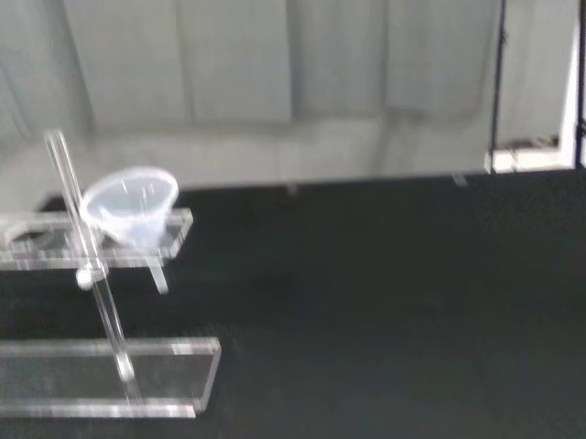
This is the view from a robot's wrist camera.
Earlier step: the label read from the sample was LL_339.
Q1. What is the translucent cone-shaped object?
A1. Funnel

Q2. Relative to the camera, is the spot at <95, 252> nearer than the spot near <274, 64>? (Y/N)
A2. Y.

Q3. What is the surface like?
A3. It is a plain black tabletop.

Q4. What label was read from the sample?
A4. LL_339

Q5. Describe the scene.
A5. A translucent funnel sits in a clear stand with an upright rod, on the left side of a black surface. The rest of the surface is mostly empty, and pale grey fabric hangs behind it. The image is somewhat blurry.

